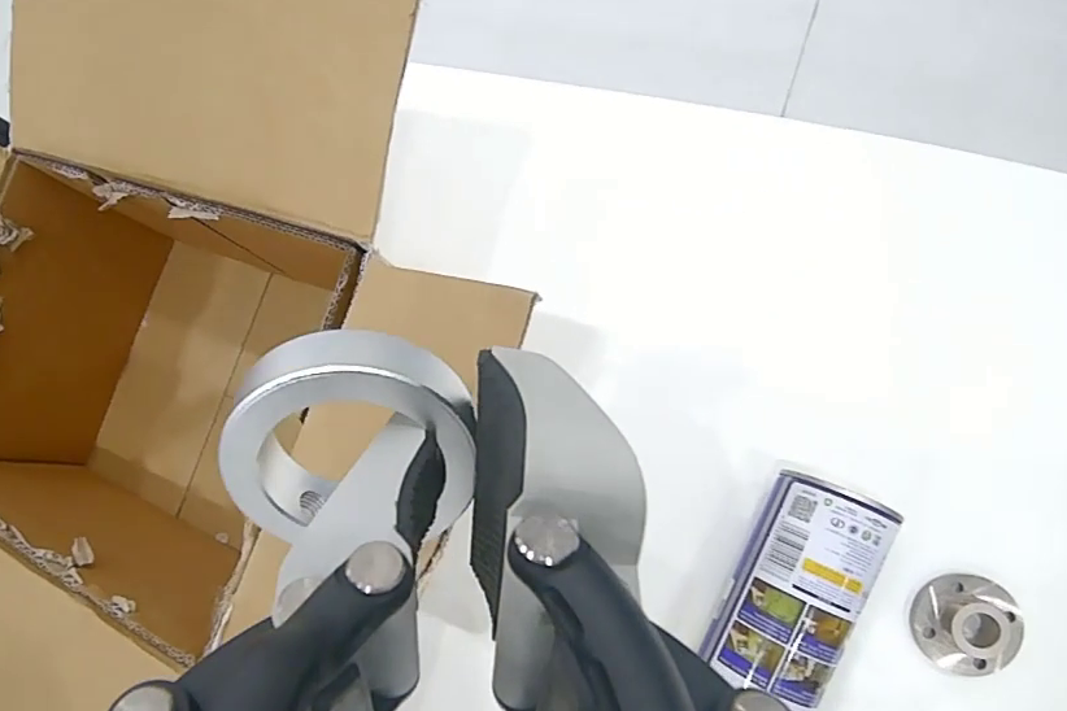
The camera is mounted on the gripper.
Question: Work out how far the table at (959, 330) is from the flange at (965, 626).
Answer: It's about 16.9 cm.

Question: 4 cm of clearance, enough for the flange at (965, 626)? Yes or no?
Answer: No.

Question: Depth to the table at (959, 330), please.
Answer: I'd say 37.1 cm.

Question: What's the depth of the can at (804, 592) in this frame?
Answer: Somewhere near 32.1 cm.

